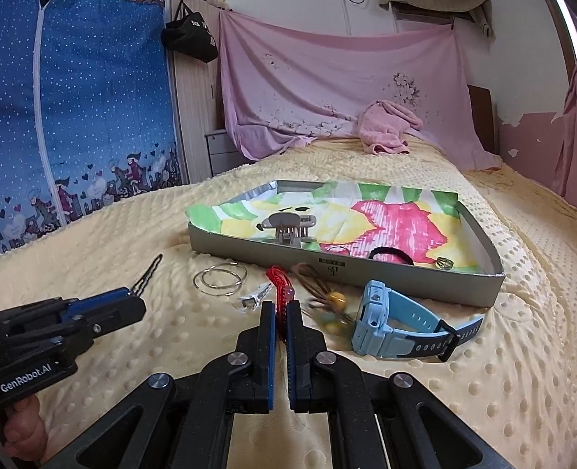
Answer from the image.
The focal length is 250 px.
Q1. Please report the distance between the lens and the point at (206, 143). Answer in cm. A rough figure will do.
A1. 150

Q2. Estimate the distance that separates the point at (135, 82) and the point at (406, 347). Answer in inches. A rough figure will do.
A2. 51

